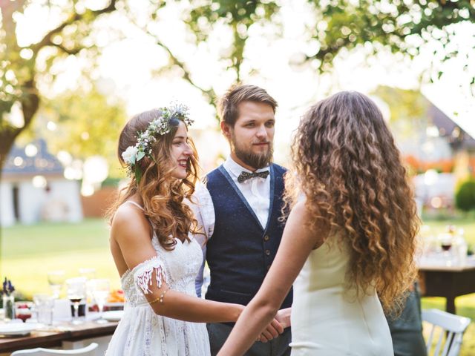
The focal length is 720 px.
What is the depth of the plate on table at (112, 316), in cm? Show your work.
Edge pixels: (101, 315), (122, 315)
True span: about 12.8 cm
Span in the image = 122 - 101 = 21 px
Depth = focal length * true span / span in the image = 720 * 12.8 / 21 = 438.9 cm
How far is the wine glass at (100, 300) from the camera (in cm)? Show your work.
Edge pixels: (99, 278), (99, 323)
True span: about 27.8 cm
Span in the image = 323 - 278 = 45 px
Depth = focal length * true span / span in the image = 720 * 27.8 / 45 = 444.8 cm
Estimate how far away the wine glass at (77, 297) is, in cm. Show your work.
Edge pixels: (75, 277), (78, 323)
True span: about 28.3 cm
Span in the image = sqrt((78 - 75)^2 + (323 - 277)^2) = 46 px
Depth = focal length * true span / span in the image = 720 * 28.3 / 46 = 443.0 cm
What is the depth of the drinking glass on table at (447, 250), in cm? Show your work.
Edge pixels: (446, 233), (446, 264)
True span: about 31.1 cm
Span in the image = 264 - 233 = 31 px
Depth = focal length * true span / span in the image = 720 * 31.1 / 31 = 722.3 cm
